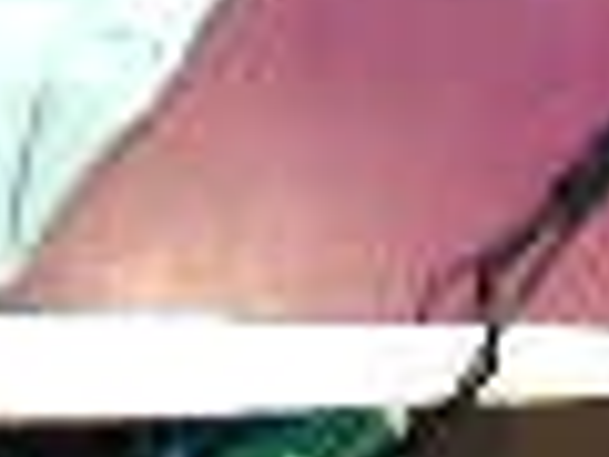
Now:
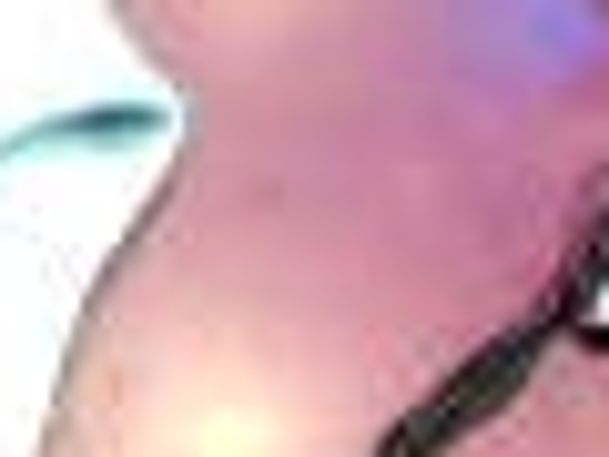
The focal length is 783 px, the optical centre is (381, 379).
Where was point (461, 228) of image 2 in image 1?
[601, 12]
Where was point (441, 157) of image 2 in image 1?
out of view
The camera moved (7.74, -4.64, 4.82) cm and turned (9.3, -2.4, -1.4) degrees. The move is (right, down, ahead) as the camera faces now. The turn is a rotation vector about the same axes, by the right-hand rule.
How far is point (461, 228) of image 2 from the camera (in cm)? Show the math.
In image 1: (601, 12)
Lens distortion: too large to triangulate
Depth ≈ 26.0 cm
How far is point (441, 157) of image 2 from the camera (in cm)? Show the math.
In image 1: out of view, so can't triangulate
Depth ≈ 25.9 cm
